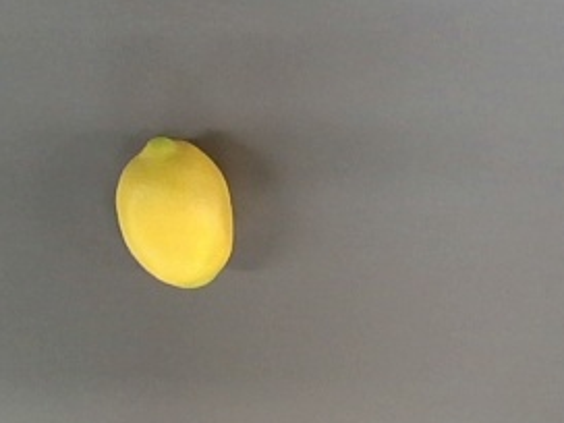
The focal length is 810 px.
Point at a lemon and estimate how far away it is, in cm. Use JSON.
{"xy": [171, 200], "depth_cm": 43.7}
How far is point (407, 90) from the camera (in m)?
0.47
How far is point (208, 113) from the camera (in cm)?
47.7
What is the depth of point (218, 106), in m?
0.48
